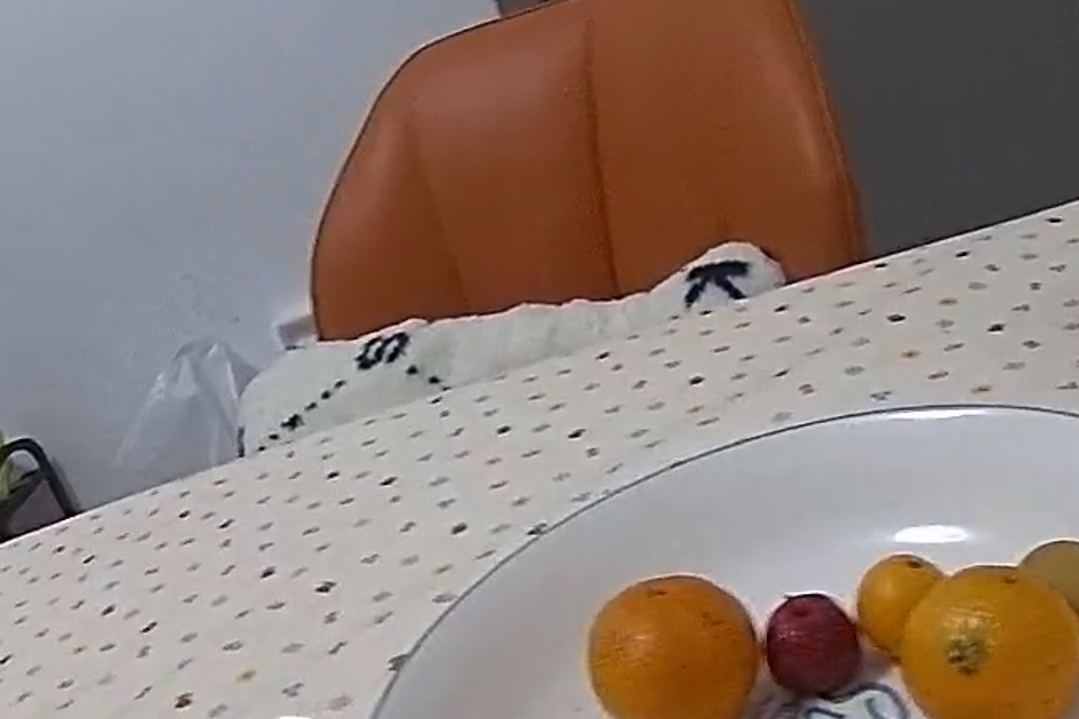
If this photo were printed and then turned round through a half circle, which side would the small red fruit at [815, 650] be on, right or left?

left

Sweeping sideways from the photo's centre, which direction gets you to the small red fruit at [815, 650] before you hit the edge, right or left?

right

